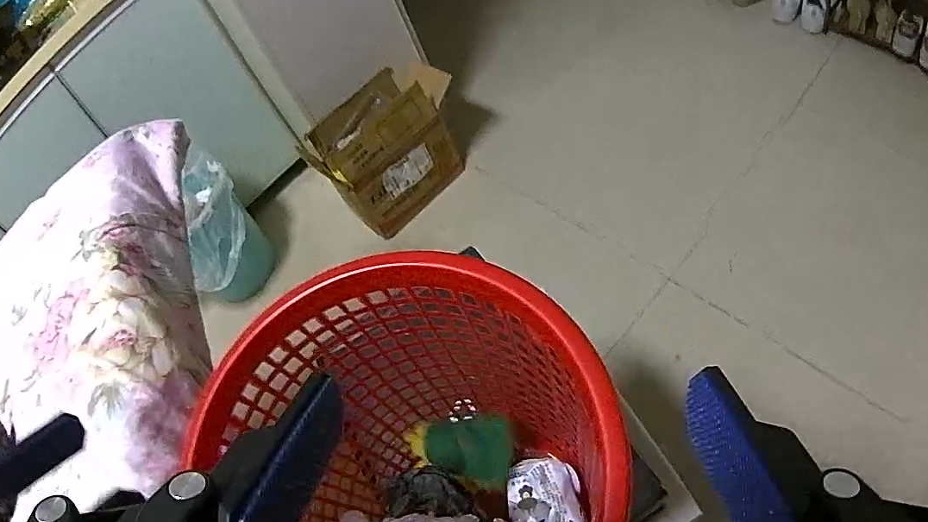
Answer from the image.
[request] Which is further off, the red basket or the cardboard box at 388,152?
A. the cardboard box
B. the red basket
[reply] A. the cardboard box
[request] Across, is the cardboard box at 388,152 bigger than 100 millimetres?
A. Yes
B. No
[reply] A. Yes
